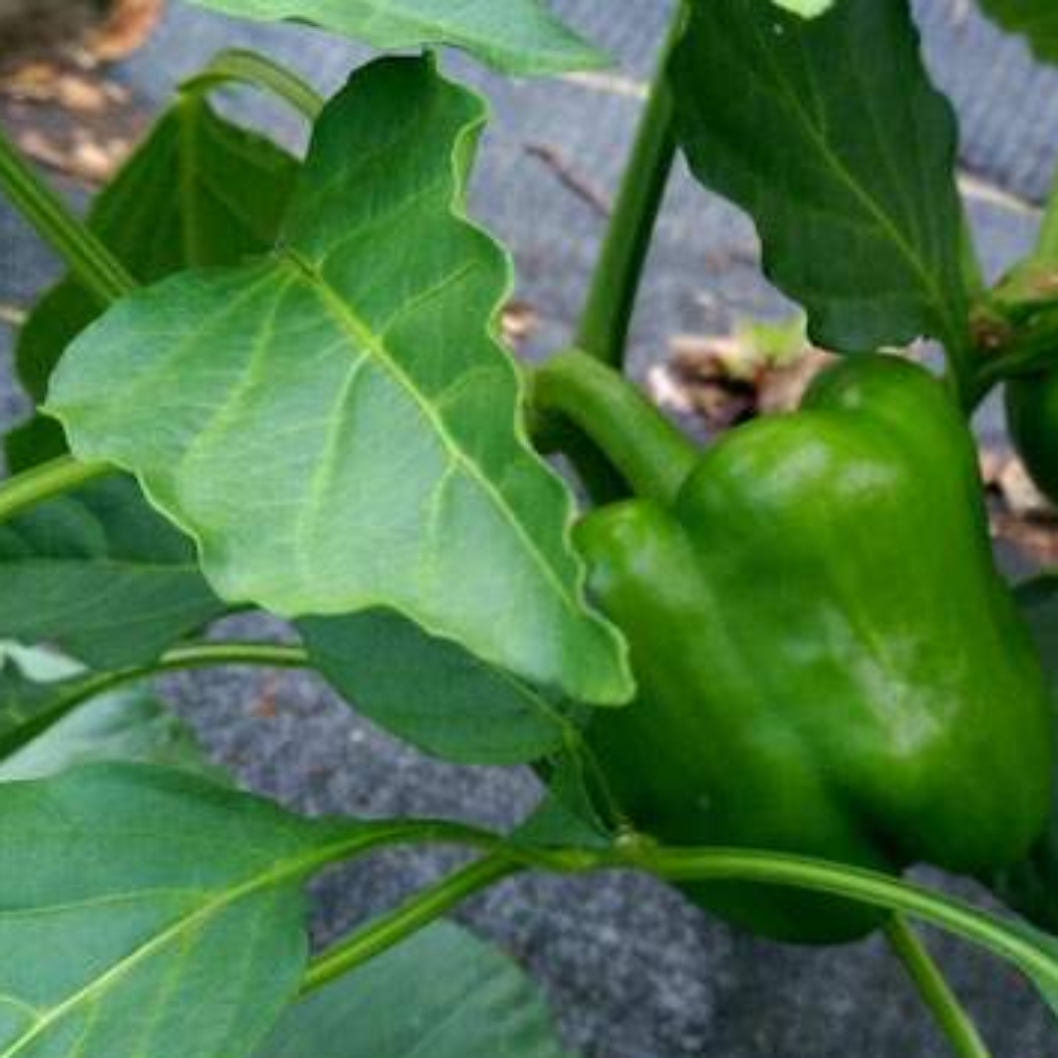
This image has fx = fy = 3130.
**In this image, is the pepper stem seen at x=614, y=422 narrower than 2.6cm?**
yes

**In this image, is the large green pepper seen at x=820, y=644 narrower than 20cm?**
yes

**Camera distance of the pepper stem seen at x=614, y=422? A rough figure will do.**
about 52cm

